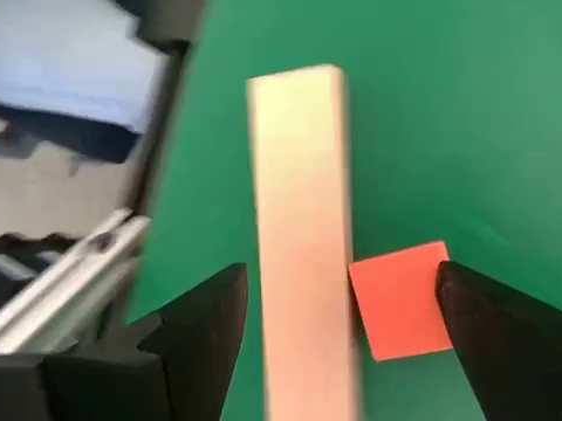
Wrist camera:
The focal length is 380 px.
Lining up with the tan bar — what's the left/right and up/down move for the gripper? Report lengths in centimeters. Tell me briefly.
Answer:
Relative to where the gripper currently aims, the tan bar lies 1.3cm left and 0.7cm up.
Would you say the red cube is less than 3cm from the gripper's fingertips? True or false?
Answer:
True
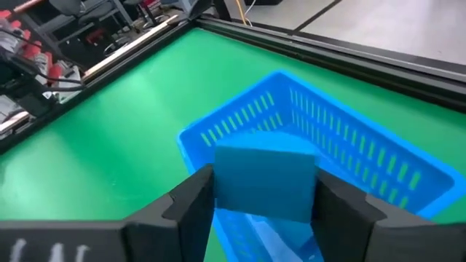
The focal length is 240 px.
Would you say the blue bin located at x=357, y=146 is less than 4cm from the gripper's fingertips? True or false?
Answer:
False
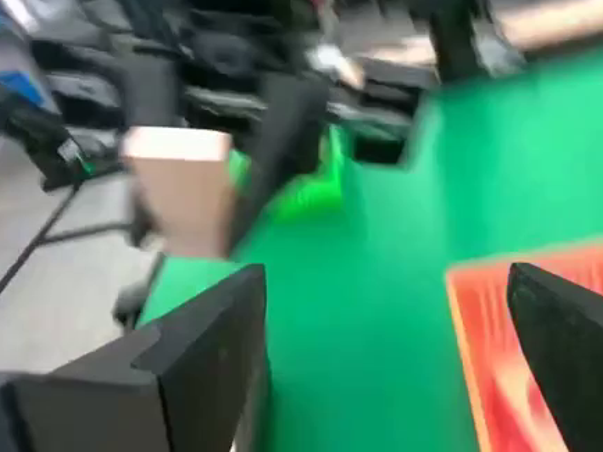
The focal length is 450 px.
Would you say the tan block located at x=181, y=189 is less than 10cm from the gripper's fingertips? True or false?
Answer:
True
